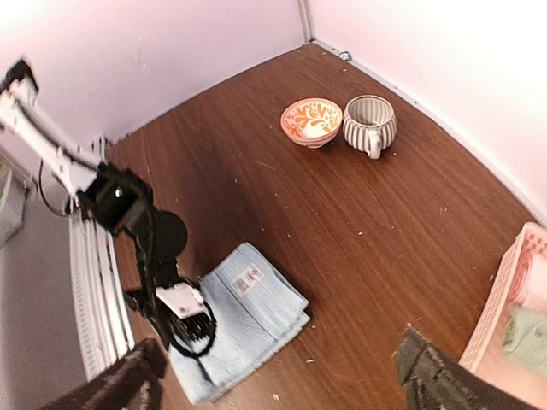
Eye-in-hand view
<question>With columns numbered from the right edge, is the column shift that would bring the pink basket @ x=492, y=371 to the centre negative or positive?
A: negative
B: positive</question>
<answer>B</answer>
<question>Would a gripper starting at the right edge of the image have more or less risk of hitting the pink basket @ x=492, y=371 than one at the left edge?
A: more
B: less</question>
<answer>A</answer>
